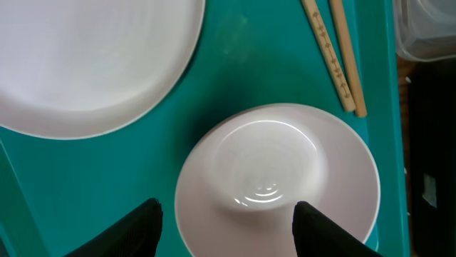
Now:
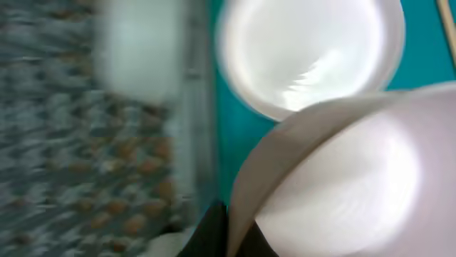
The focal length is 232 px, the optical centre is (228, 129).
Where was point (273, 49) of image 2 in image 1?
[42, 19]
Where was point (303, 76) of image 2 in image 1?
[101, 57]
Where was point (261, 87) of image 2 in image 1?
[41, 85]
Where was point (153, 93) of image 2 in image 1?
out of view
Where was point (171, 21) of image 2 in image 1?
out of view
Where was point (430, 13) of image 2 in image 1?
out of view
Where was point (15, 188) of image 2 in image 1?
out of view
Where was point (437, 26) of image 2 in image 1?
out of view
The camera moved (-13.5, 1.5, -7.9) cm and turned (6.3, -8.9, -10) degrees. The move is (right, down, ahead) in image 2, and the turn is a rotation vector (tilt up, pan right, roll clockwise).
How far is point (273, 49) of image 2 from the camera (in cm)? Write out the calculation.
Same point in image 1: (42, 19)
Lens distortion: small
Corrected for the turn = (42, 19) rotated by (-6.3, 8.9, 10) degrees = (118, 34)
Parallax in x = 118 - 273 = -155 px
Pixels from centre = 118 - 228 = -110 px
Depth = (focal length · move right - pixels from centre · move ahead) / parallax = (232 · (-13.5) - (-110) · (-7.9)) / (-155) = (-3132 - 869) / (-155) = -4001 / (-155) = 25.8 cm
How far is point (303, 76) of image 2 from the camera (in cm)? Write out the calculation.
Same point in image 1: (101, 57)
Lens distortion: small
Corrected for the turn = (101, 57) rotated by (-6.3, 8.9, 10) degrees = (158, 72)
Parallax in x = 158 - 303 = -145 px
Pixels from centre = 158 - 228 = -70 px
Depth = (focal length · move right - pixels from centre · move ahead) / parallax = (232 · (-13.5) - (-70) · (-7.9)) / (-145) = (-3132 - 553) / (-145) = -3685 / (-145) = 25.4 cm
